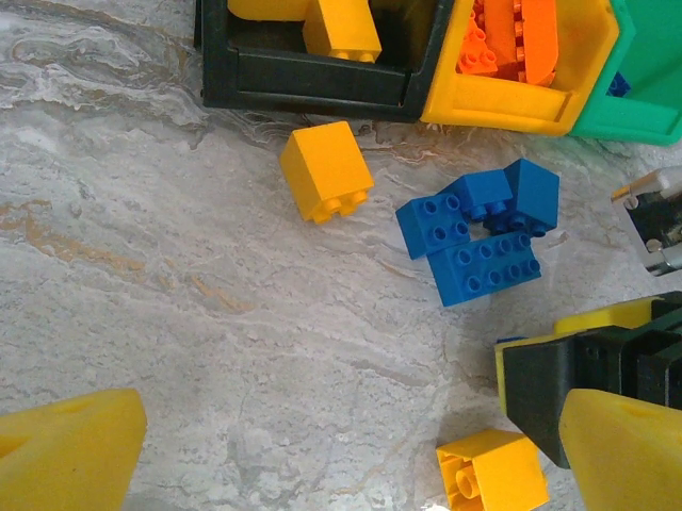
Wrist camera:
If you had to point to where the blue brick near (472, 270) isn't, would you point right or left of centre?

left

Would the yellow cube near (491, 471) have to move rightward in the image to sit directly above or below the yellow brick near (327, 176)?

no

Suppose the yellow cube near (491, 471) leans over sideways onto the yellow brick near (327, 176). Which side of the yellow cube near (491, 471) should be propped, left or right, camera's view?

left

